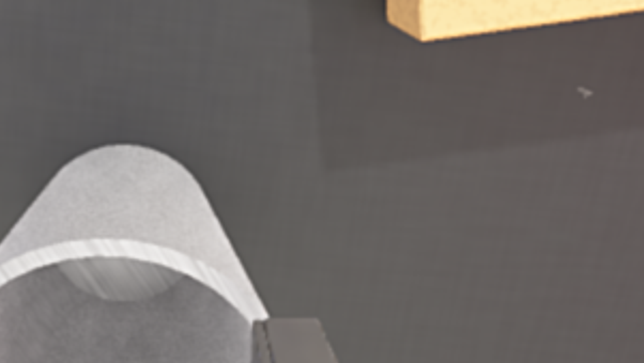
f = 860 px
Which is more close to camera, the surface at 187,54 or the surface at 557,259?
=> the surface at 187,54
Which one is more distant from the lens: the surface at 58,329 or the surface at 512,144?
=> the surface at 512,144
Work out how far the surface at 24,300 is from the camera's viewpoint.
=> 20.0 centimetres
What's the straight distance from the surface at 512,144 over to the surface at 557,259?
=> 3.8 centimetres
